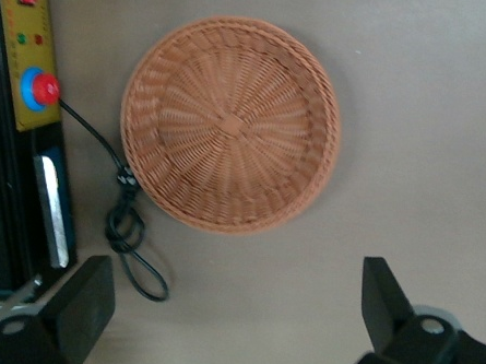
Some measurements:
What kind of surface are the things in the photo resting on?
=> They are on a plain, smooth, greyish-beige surface.
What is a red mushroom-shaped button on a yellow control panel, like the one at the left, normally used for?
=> Stopping a machine in an emergency
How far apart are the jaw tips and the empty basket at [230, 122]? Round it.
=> 0.44 metres
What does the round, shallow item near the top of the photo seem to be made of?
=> It seems to be made of woven wicker or a similar material.
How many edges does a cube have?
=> A cube has 12 edges.
